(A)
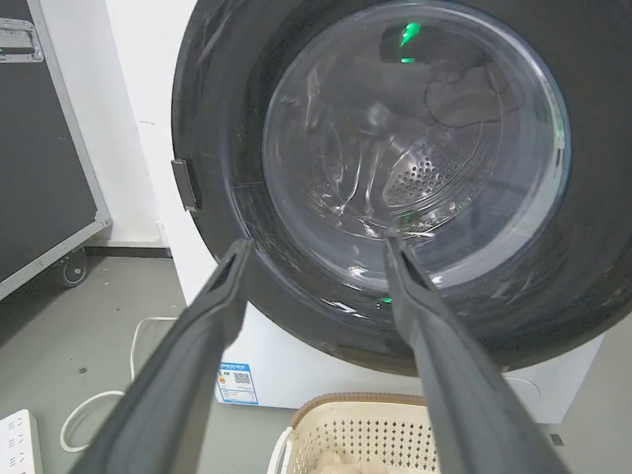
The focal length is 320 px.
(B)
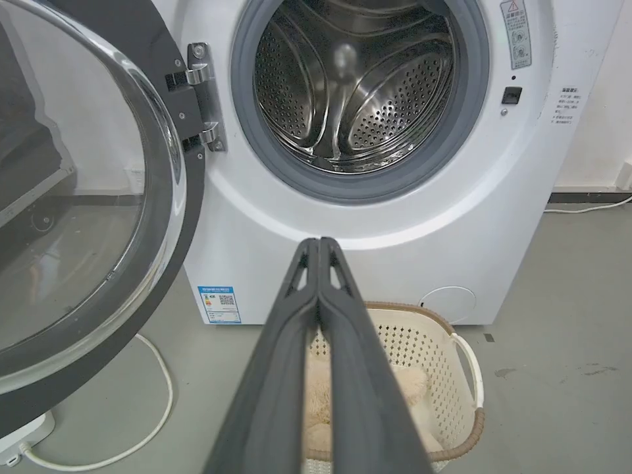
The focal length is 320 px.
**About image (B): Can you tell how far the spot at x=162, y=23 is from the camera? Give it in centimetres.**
33.6

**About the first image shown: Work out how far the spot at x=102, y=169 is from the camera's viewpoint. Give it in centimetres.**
107.0

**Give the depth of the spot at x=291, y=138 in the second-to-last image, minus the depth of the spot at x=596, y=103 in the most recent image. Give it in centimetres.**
-50.3

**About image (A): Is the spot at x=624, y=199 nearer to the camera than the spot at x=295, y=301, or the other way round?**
spot at x=624, y=199

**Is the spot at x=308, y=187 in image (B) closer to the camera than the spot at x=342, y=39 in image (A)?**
no

